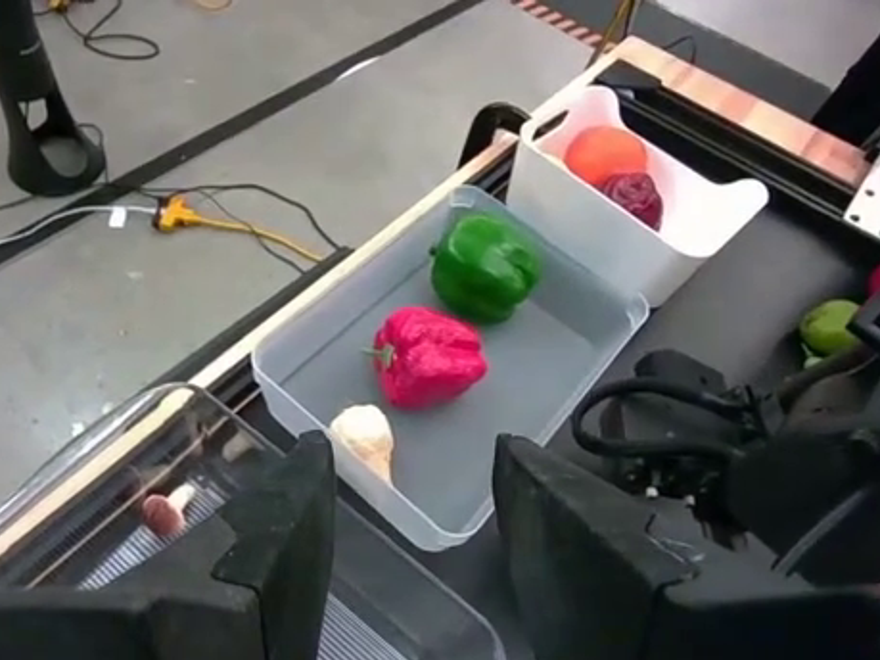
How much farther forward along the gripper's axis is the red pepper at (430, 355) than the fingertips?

~31.1 cm

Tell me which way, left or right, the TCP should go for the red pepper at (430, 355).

Right

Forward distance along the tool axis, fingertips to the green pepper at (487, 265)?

~37.5 cm

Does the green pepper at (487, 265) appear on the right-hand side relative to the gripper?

Yes

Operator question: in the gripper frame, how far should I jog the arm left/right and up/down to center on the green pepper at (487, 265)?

8.7 cm right; 4.6 cm down

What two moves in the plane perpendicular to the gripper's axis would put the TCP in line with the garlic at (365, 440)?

0.8 cm left; 14.5 cm down

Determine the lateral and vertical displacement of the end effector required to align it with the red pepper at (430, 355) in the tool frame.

3.8 cm right; 9.6 cm down

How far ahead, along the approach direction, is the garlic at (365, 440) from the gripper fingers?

~28.0 cm

